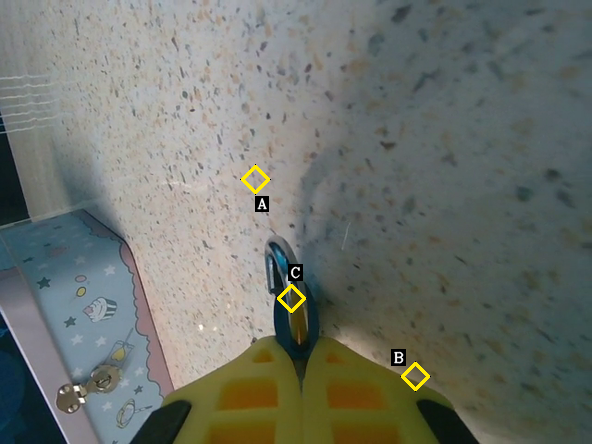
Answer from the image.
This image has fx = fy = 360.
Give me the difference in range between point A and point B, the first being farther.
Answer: 0.02 meters farther.
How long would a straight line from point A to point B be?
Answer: I get 0.07 meters.
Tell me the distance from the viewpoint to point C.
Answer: 0.09 meters from the camera.
